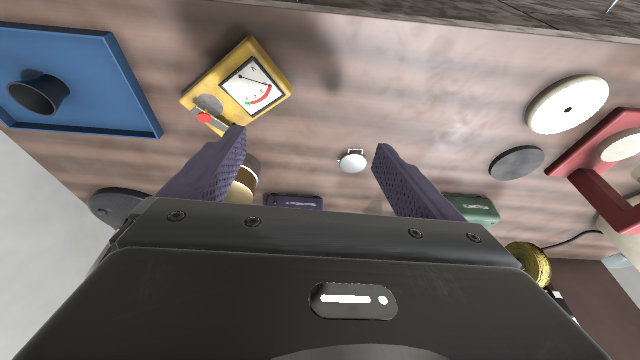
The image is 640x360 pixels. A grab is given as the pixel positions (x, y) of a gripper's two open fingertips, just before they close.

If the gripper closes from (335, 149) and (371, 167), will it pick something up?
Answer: Yes

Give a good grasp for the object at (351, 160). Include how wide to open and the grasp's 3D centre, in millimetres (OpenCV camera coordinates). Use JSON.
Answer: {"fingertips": [[329, 162], [373, 156]], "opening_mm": 68, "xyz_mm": [49, -32, 368]}

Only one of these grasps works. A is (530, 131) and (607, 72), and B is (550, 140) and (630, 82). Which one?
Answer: A

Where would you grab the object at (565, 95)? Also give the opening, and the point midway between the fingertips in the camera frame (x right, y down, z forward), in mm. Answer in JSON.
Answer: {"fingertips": [[522, 130], [607, 71]], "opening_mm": 90, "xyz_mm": [297, -94, 290]}

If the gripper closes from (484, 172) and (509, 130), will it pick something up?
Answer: No

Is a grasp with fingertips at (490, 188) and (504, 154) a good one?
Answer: No

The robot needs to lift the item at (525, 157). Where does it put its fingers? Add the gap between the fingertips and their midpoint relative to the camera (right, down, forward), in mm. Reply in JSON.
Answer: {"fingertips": [[483, 176], [548, 145]], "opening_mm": 90, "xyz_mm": [302, -28, 366]}

